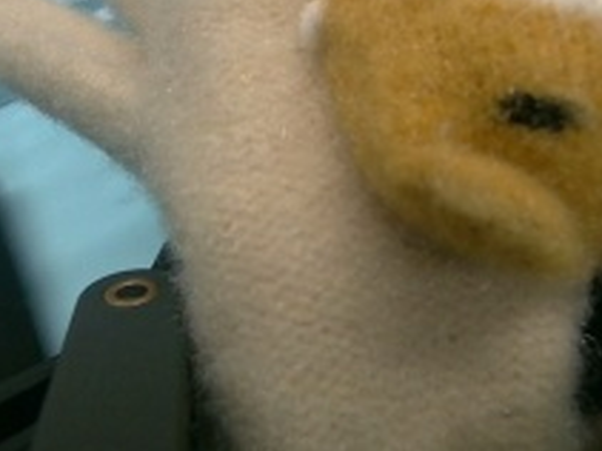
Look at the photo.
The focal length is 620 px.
Range to the point at (x=203, y=372)?
74 mm.
Depth of the point at (x=64, y=306) from the viewer?
244 mm.
Checking: how far is the point at (x=514, y=412) from my camera right now?
70 mm.
Find the depth of the point at (x=301, y=127).
74 mm.
From the point at (x=514, y=412), how far is the point at (x=477, y=446)?
6 mm.
Please compute the straight-line distance between the point at (x=235, y=301) and the point at (x=286, y=318).
6 mm.
How far is the point at (x=286, y=318) from me, looking through this camera?
72 mm.
